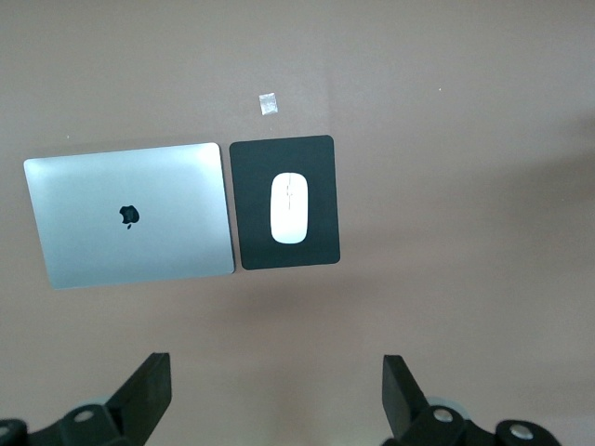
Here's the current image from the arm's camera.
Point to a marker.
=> No marker visible
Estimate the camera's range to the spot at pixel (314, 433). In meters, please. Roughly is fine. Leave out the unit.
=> 0.65
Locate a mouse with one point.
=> (288, 207)
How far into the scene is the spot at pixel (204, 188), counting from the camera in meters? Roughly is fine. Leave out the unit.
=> 0.56
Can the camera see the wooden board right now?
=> No
